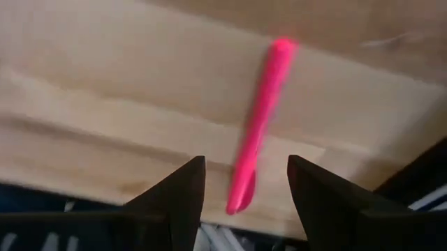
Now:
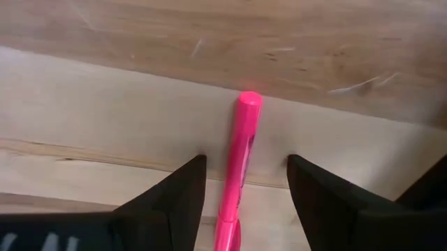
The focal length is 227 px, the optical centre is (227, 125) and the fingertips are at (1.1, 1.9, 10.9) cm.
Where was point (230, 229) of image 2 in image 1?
[245, 180]
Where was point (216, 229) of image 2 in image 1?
[232, 179]
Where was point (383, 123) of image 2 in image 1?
[408, 82]
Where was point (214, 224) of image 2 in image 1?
[231, 173]
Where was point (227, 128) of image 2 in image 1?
[256, 75]
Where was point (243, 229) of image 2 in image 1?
[258, 180]
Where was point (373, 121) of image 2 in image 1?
[398, 79]
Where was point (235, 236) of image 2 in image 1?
[249, 187]
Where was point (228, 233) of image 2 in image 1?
[243, 184]
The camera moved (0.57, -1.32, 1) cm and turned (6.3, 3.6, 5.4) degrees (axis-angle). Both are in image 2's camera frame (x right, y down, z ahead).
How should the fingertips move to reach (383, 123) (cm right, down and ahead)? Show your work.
Match in image 1: (408, 82)
Lens distortion: small
Without the rotation = (408, 82) rotated by (-6.3, -3.6, -5.4) degrees = (380, 94)
Parallax in y = 94 - 123 = -29 px
Pixels from centre = 94 - 125 = -31 px
Depth = (focal length * move down - pixels from centre * move ahead) / parallax = (227 * (-1.32) - (-31) * 1) / (-29) = (-299.64 - (-31)) / (-29) = -268.64 / (-29) = 9.3 cm
Right of the camera = (x - centre x) * depth / focal length = (383 - 227) * 9.3 / 227 = 6.4 cm
Down from the camera = (y - centre y) * depth / focal length = (123 - 125) * 9.3 / 227 = -0.1 cm
From the fingertips = (right, down, depth) - fingertips = (6.4, -0.1, 9.3) - (1.1, 1.9, 10.9) = (5.3, -2.0, -1.6) cm
Between the fingers? no
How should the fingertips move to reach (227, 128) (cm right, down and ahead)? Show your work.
Match in image 1: (256, 75)
Lens distortion: small
Without the rotation = (256, 75) rotated by (-6.3, -3.6, -5.4) degrees = (238, 99)
Parallax in y = 99 - 128 = -29 px
Pixels from centre = 99 - 125 = -26 px
Depth = (focal length * move down - pixels from centre * move ahead) / parallax = (227 * (-1.32) - (-26) * 1) / (-29) = (-299.64 - (-26)) / (-29) = -273.64 / (-29) = 9.4 cm
Right of the camera = (x - centre x) * depth / focal length = (227 - 227) * 9.4 / 227 = 0.0 cm
Down from the camera = (y - centre y) * depth / focal length = (128 - 125) * 9.4 / 227 = 0.1 cm
From the fingertips = (right, down, depth) - fingertips = (0.0, 0.1, 9.4) - (1.1, 1.9, 10.9) = (-1.1, -1.8, -1.5) cm
Between the fingers? no
